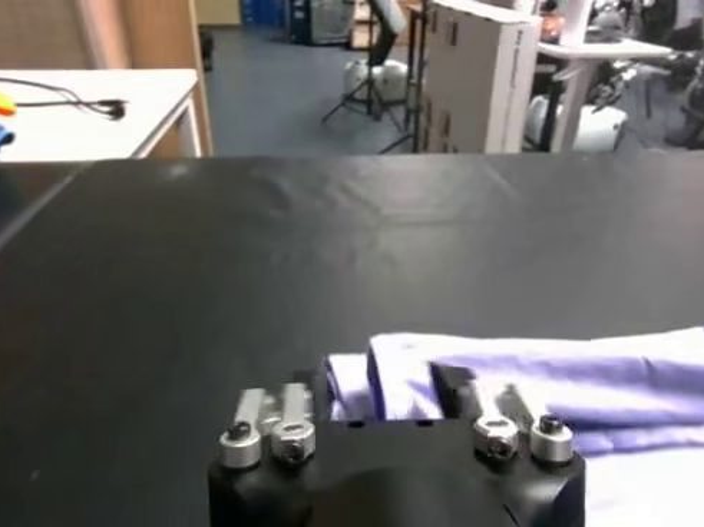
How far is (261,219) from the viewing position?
485 mm

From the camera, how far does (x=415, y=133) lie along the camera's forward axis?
7.937 feet

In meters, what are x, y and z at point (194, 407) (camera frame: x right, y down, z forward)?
(-0.096, 0.087, 0.287)

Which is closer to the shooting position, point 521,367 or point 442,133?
point 521,367

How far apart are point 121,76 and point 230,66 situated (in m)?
4.219

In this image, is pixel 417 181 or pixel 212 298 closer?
pixel 212 298

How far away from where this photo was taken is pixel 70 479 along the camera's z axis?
0.248 m

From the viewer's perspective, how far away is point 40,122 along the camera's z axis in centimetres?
75.1

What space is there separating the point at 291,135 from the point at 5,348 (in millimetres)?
2930

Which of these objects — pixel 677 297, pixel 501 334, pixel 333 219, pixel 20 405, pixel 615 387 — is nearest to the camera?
pixel 615 387

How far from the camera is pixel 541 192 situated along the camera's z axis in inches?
21.30

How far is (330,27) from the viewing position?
226.26 inches

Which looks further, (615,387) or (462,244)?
(462,244)

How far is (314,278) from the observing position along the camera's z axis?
0.399m

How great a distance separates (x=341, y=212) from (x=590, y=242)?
24.9cm

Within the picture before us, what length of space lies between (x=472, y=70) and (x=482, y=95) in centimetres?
11.0

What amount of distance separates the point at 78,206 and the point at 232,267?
0.220m

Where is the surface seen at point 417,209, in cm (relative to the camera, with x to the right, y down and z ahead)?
(7.1, -5.8, 50.5)

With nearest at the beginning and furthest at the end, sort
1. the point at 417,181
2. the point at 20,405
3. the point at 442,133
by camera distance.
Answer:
1. the point at 20,405
2. the point at 417,181
3. the point at 442,133

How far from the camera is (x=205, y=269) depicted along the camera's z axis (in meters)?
0.411

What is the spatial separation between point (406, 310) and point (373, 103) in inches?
134.63

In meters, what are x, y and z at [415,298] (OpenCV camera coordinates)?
(0.051, 0.028, 0.378)

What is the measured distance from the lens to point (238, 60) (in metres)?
5.054
